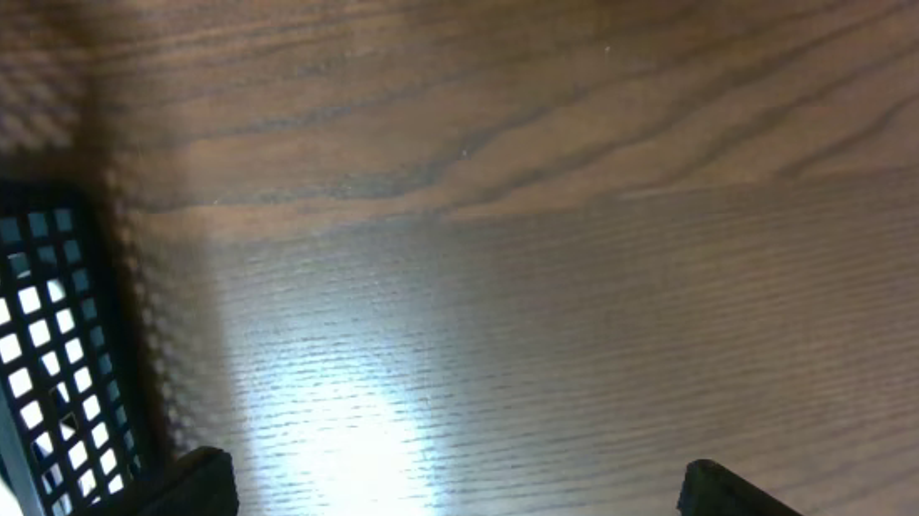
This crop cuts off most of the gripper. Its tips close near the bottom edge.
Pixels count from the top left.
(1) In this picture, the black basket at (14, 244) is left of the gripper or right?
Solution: Left
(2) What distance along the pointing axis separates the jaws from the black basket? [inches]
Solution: 3.9 in
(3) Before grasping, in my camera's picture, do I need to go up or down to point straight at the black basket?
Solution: Up
